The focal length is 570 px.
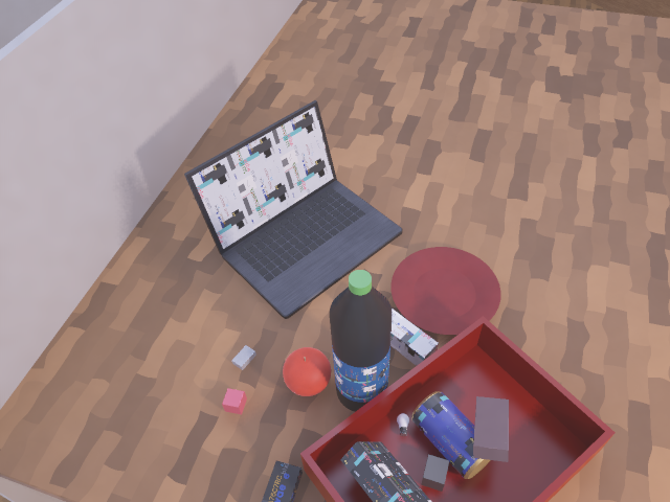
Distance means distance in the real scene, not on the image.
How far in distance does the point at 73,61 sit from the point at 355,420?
0.754 metres

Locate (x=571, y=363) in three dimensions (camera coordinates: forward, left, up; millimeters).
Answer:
(991, -408, -195)

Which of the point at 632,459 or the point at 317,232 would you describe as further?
the point at 317,232

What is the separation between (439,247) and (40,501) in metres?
0.943

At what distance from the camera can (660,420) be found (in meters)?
0.919

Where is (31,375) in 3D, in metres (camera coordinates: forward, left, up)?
(1.022, 0.540, -0.223)

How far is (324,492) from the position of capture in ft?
2.737

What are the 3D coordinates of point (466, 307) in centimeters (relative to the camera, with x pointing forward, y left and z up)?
(106.9, -24.5, -10.6)

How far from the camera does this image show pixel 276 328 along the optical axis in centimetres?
106.2

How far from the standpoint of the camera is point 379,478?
2.592ft

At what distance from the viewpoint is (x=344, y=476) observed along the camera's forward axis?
88.2 cm

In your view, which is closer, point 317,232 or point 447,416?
point 447,416

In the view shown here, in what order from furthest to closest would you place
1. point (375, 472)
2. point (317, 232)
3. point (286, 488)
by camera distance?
1. point (317, 232)
2. point (286, 488)
3. point (375, 472)

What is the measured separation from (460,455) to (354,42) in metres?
1.252

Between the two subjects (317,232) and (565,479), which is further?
(317,232)

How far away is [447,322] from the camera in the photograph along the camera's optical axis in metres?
1.044

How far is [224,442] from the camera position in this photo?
3.043ft

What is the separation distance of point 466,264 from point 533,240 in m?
0.162

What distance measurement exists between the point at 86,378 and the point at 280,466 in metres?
0.397

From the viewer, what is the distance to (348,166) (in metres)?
1.339

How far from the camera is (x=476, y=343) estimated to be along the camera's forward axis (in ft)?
3.325

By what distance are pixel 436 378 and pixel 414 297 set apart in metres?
0.169

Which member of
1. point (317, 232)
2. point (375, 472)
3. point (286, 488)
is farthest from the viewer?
point (317, 232)
